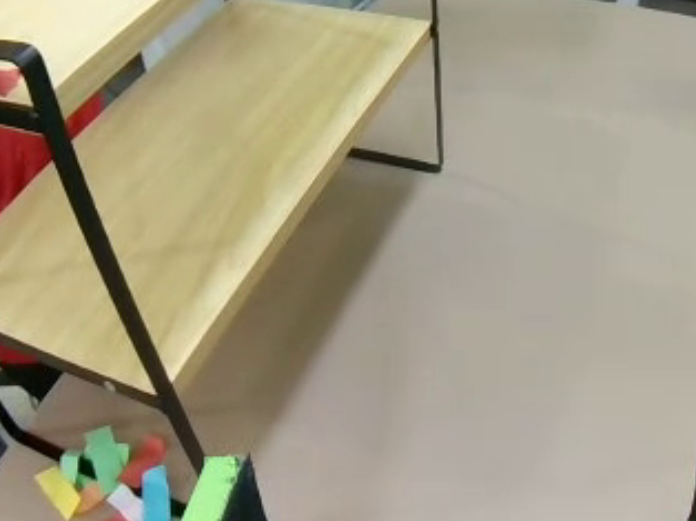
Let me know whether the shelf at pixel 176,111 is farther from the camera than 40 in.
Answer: No.
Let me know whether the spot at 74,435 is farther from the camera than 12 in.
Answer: Yes.
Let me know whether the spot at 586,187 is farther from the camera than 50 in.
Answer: No.
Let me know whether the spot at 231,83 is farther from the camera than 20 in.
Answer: Yes.
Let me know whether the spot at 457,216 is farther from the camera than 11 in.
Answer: Yes.
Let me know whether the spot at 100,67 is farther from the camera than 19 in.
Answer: No.
